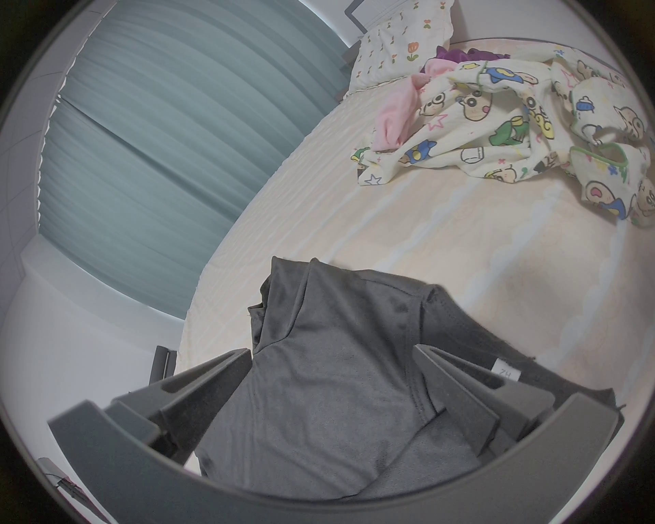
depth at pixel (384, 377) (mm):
120
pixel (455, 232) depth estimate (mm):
138
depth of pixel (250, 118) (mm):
961
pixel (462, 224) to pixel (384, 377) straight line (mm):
149
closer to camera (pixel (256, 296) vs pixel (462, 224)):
pixel (462, 224)
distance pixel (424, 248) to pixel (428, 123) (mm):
139
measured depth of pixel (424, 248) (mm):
155
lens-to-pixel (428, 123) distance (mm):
144
